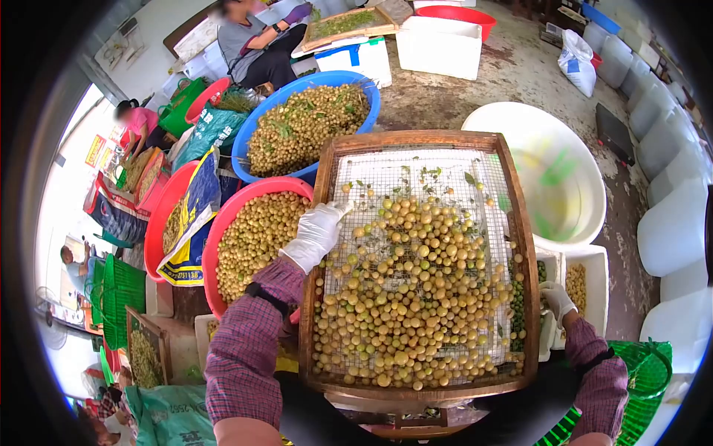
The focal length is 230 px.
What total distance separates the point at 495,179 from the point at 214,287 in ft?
2.690

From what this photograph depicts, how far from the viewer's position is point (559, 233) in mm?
584

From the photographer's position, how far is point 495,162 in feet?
1.483

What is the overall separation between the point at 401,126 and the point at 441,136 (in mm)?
495

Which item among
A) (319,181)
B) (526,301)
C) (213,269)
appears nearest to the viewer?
(526,301)

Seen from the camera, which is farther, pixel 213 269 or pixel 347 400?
pixel 213 269

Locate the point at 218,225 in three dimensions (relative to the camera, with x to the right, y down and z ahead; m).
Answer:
(-0.505, -0.034, 0.597)

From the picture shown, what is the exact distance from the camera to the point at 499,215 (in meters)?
0.416

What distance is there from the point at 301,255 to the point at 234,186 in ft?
2.455

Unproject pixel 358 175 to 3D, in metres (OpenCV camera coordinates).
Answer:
(-0.041, -0.135, 0.494)

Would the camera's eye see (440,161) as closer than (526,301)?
No

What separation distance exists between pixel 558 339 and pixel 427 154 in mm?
574

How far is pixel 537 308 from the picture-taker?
31.6cm

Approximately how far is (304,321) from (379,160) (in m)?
0.376

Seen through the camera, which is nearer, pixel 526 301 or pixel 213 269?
pixel 526 301

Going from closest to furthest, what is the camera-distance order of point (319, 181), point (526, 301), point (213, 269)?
point (526, 301) → point (319, 181) → point (213, 269)

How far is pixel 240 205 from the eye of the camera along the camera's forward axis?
2.060 feet

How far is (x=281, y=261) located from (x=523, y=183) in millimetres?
776

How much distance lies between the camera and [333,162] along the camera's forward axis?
51.1 cm

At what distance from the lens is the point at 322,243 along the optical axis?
35.5cm

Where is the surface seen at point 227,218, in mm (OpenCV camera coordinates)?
(-476, -56, 613)

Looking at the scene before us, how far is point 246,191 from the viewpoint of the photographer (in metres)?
0.625

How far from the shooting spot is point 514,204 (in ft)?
1.303
